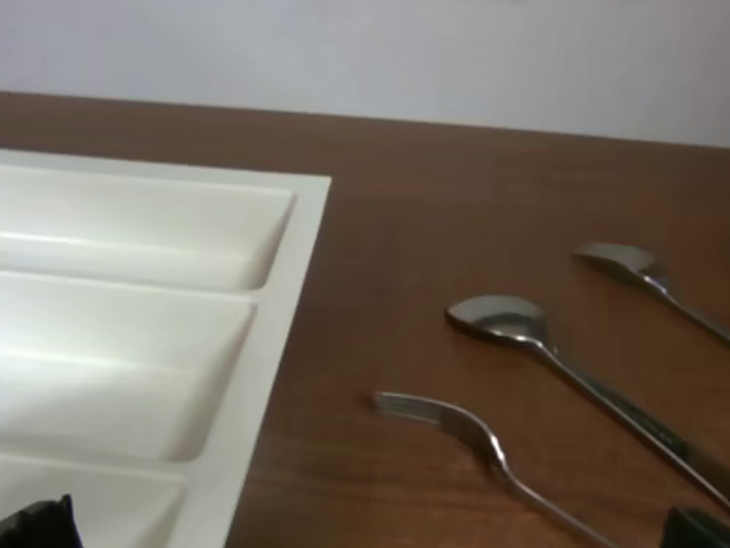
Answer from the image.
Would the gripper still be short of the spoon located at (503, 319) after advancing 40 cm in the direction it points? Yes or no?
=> no
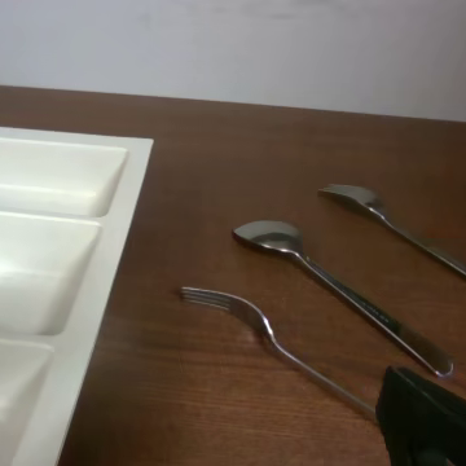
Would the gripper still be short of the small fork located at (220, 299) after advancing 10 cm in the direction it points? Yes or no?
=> yes
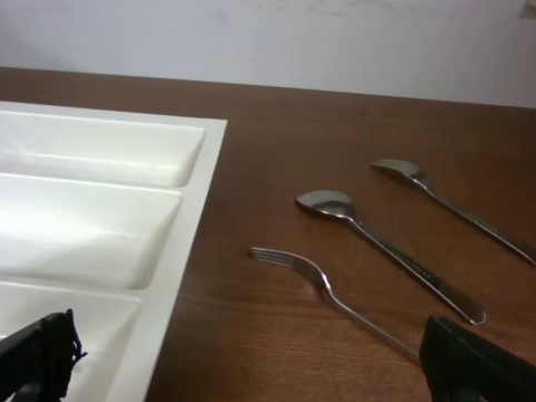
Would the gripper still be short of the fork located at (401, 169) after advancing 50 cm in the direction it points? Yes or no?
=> no
